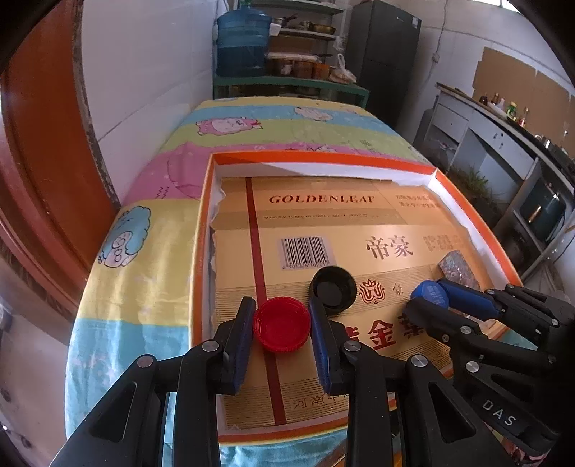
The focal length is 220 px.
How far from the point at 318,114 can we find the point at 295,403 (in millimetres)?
523

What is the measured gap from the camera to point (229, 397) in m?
0.099

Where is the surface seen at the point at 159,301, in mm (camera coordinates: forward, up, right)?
(132, -38, -85)

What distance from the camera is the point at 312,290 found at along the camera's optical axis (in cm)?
13.2

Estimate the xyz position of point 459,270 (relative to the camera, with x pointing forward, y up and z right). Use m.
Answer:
(0.147, -0.021, 0.152)

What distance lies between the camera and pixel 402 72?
1.472 m

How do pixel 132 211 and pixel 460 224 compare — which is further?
pixel 460 224

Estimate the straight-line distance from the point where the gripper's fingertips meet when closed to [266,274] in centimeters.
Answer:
2.5

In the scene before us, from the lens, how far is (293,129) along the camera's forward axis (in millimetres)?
346

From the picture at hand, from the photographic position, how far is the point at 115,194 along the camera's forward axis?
190 mm

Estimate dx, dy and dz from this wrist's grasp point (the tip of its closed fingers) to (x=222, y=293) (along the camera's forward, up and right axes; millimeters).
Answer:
(5, 5, -38)

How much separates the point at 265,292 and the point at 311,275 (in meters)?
0.034

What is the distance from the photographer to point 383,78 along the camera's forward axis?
153.8cm

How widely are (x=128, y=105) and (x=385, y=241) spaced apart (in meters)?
0.327

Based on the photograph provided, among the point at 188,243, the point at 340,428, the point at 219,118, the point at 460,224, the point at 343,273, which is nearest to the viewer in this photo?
the point at 340,428

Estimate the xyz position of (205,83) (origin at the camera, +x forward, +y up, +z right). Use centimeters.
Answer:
(62.5, 60.3, -29.0)

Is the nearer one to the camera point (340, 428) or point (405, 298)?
point (340, 428)

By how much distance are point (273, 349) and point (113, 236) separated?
0.577 feet

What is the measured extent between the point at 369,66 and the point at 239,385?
2.357 metres

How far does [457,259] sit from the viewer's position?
153 mm

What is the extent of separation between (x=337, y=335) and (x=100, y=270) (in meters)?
0.185

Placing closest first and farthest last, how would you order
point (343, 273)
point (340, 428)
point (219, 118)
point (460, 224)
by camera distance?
point (340, 428), point (343, 273), point (460, 224), point (219, 118)

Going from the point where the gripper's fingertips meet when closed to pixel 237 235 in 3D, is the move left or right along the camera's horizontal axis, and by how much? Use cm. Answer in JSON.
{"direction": "left", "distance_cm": 3.4}

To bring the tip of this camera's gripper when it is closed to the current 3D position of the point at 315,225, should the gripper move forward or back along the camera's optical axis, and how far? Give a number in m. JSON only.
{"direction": "forward", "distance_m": 0.051}

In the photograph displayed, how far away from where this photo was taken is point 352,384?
0.064 m

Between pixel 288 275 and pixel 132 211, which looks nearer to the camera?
pixel 288 275

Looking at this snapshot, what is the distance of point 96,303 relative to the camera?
121 millimetres
